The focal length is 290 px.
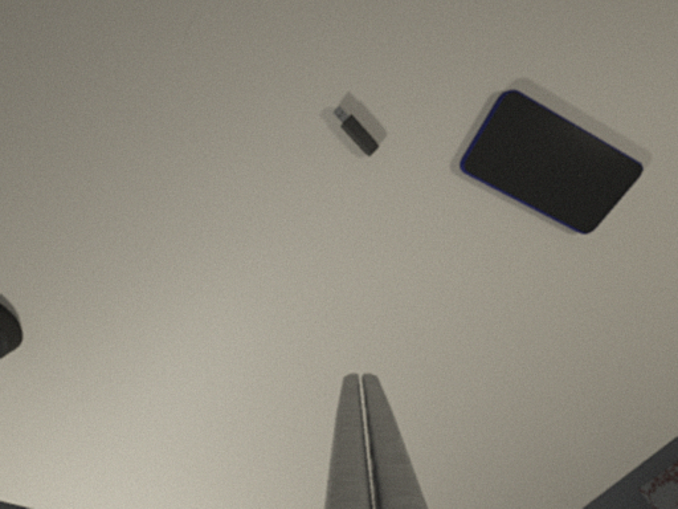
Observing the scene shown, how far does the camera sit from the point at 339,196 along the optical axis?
28.1cm

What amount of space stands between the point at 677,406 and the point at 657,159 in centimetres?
34.3

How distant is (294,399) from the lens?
385 mm

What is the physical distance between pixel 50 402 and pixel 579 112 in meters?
0.704

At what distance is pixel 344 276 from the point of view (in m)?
0.313

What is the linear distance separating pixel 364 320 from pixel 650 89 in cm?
33.0

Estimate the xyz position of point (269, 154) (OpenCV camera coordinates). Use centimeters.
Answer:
(-6.5, -9.3, 26.7)

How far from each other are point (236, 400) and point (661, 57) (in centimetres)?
55.8

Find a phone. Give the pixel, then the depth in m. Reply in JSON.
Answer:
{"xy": [548, 163], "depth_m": 0.257}

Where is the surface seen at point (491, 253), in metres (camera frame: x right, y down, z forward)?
(0.160, -0.001, 0.300)

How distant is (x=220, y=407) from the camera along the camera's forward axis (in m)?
0.394

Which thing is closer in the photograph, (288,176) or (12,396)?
(288,176)

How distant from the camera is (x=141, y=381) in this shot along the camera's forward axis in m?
0.378

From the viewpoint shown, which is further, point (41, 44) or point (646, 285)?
point (646, 285)

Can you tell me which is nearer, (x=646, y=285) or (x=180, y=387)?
(x=646, y=285)

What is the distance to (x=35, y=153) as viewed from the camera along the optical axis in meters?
0.271

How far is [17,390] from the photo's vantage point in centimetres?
38.9

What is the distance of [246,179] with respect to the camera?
0.276 metres

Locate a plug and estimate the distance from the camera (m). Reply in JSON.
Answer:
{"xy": [356, 131], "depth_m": 0.249}
